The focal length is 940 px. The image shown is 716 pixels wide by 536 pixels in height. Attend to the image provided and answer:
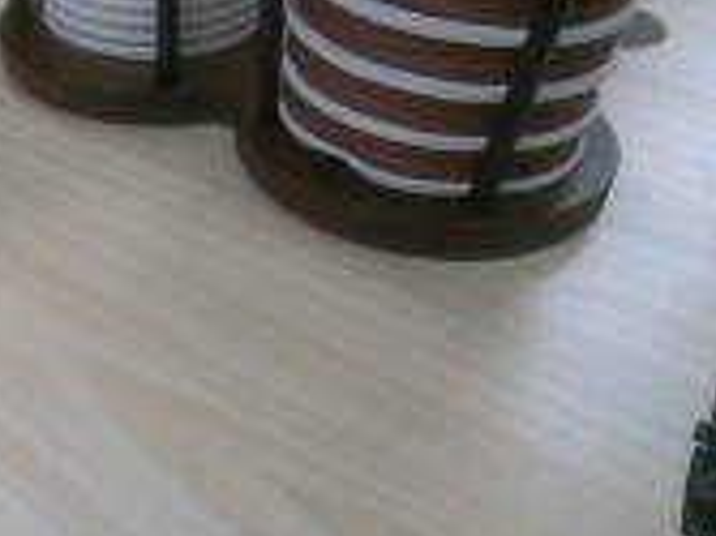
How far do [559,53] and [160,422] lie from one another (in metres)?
0.123

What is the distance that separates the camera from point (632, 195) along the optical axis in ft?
0.913

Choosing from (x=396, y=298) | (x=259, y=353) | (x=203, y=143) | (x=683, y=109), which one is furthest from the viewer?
(x=683, y=109)

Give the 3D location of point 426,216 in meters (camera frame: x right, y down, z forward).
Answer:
(0.016, -0.013, 0.237)

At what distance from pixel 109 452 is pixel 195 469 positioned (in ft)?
0.057

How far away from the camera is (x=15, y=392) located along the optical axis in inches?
7.38

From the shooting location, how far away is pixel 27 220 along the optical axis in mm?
234

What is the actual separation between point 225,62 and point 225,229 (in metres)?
0.073

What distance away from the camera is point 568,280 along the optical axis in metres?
0.244

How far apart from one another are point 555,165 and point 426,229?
0.040m

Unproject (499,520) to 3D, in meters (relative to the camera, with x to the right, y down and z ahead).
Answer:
(0.026, 0.047, 0.182)

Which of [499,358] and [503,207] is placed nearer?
[499,358]

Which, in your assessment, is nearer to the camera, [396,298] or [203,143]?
[396,298]

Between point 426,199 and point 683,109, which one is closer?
point 426,199

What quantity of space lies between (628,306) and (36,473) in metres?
0.145

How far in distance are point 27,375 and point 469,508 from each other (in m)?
0.094

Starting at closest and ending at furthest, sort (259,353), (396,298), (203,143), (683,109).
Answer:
(259,353), (396,298), (203,143), (683,109)

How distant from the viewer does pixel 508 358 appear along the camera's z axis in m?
0.218

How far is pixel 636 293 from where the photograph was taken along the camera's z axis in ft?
0.797

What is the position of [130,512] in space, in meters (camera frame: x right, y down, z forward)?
(-0.042, 0.046, 0.170)

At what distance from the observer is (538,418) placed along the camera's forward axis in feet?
0.669

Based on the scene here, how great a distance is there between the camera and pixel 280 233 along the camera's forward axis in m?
0.244

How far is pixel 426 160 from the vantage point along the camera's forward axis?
234 mm
